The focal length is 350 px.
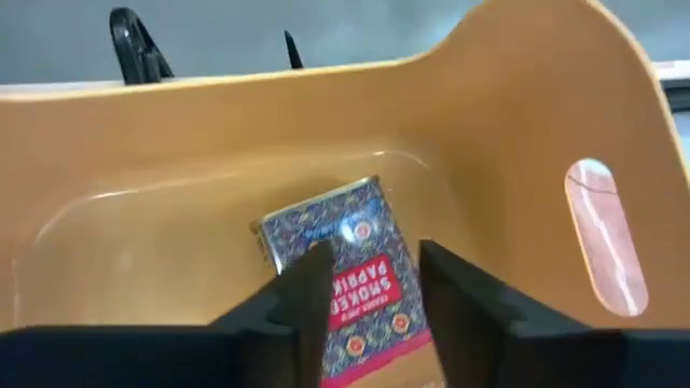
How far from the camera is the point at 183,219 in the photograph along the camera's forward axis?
0.601ft

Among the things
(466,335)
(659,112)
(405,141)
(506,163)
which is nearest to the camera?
(466,335)

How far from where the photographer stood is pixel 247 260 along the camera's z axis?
0.187 m

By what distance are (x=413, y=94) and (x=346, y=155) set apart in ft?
0.182

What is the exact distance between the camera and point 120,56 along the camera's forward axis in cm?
16.1

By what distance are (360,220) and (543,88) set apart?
9.2 cm

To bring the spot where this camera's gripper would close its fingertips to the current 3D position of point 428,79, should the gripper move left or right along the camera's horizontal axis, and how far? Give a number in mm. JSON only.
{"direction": "right", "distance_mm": 25}

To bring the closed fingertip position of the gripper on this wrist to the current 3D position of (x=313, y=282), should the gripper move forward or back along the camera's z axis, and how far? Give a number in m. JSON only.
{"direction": "back", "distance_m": 0.034}

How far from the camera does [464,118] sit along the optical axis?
175mm

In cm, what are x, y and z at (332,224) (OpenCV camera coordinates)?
(-0.7, 1.2, 15.6)

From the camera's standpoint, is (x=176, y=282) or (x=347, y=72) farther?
(x=176, y=282)

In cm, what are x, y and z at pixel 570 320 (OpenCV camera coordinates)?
(3.9, 2.2, 6.1)

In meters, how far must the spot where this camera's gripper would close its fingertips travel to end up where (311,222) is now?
0.053

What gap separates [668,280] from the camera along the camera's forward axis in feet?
0.376

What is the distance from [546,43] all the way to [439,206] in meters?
0.102

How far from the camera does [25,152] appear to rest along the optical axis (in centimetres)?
12.8

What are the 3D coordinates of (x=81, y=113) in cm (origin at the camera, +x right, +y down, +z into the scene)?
(-9.2, -2.9, 11.9)

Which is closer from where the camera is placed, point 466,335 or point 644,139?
point 466,335

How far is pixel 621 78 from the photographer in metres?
0.117

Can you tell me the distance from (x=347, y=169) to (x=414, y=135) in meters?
0.043

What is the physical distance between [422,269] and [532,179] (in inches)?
3.54

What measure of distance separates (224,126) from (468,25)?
0.347 ft

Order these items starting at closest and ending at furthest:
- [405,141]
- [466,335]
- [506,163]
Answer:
[466,335] → [506,163] → [405,141]

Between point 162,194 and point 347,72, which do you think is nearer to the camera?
point 347,72

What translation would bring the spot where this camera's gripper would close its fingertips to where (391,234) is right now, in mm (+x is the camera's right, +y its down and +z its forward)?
(10, -2, 52)

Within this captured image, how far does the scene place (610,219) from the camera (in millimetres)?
208

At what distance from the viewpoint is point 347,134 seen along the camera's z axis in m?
0.189
